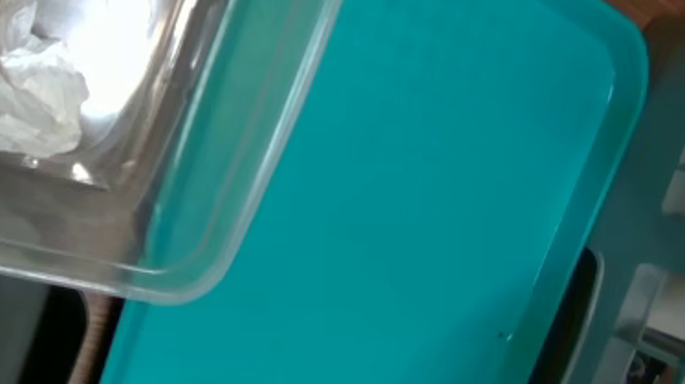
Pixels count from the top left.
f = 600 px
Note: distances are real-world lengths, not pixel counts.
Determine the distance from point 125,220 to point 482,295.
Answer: 9.9 inches.
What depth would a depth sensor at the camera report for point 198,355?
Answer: 12.1 inches.
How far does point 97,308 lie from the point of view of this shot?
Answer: 10.7 inches.
